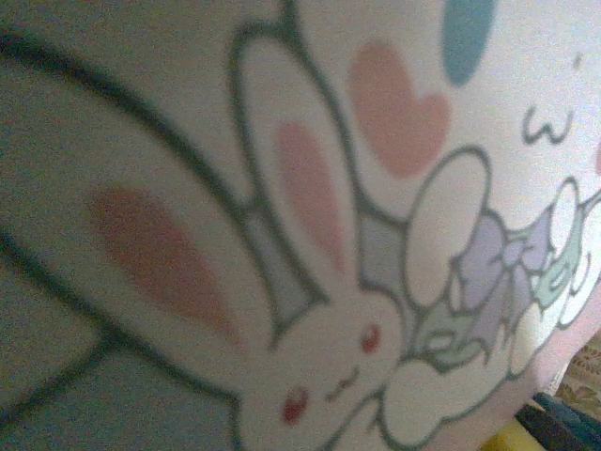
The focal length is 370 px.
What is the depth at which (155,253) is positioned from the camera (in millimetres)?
24

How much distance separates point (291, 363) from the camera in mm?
31
